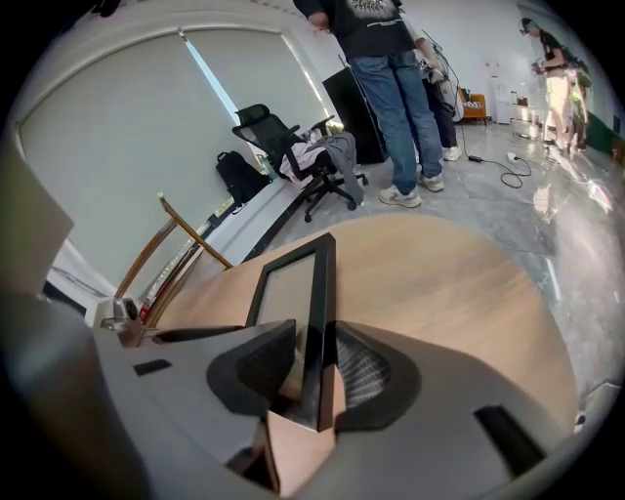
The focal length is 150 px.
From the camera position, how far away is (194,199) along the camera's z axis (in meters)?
1.026

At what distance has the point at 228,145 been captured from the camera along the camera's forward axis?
1.145 meters

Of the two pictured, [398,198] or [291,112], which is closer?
[398,198]

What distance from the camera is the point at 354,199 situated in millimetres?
1073

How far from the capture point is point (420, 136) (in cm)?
62.6

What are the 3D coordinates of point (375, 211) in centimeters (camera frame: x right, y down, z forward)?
(43.8, -28.0, 100.7)

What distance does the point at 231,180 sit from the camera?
115.6cm

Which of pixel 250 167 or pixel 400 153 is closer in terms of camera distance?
pixel 400 153

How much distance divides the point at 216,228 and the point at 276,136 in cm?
100.1

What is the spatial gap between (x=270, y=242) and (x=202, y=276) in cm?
67.3

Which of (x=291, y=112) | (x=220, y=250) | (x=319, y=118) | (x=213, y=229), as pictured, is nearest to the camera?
(x=220, y=250)

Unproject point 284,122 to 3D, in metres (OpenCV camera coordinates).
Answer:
(-0.395, -1.677, 1.573)

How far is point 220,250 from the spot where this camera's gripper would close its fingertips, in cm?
120.4

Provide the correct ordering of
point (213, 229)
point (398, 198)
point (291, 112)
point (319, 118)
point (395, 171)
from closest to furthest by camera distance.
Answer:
point (395, 171) < point (398, 198) < point (213, 229) < point (291, 112) < point (319, 118)

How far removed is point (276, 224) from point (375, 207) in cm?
93.6

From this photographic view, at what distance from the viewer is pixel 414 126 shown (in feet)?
2.042

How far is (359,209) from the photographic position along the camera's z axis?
3.620 feet

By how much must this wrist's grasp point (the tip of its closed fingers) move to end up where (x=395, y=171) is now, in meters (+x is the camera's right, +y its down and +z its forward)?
(0.483, -0.515, 0.640)

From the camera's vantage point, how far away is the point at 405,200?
84.8cm

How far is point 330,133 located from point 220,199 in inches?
75.73

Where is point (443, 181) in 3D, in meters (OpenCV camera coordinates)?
(0.996, -0.534, 0.868)

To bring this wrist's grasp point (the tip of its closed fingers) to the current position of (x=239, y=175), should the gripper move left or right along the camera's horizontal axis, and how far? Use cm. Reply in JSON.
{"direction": "left", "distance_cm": 68.0}

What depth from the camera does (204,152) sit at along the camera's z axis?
39.42 inches

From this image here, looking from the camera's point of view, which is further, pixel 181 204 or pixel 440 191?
pixel 181 204

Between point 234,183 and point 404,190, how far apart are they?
1.339 metres

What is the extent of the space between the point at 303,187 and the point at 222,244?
1.092 meters
